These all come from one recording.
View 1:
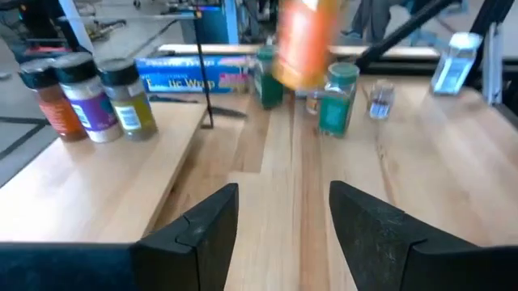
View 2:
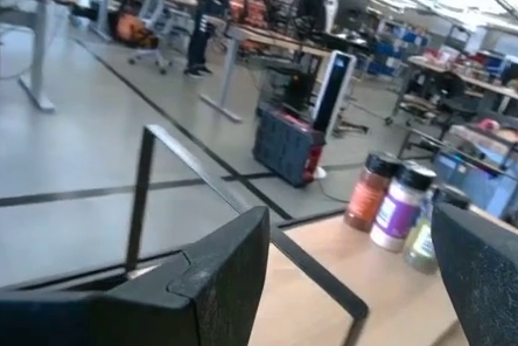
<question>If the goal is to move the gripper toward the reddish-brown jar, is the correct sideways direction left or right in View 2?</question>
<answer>right</answer>
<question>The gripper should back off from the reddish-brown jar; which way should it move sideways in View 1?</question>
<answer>right</answer>
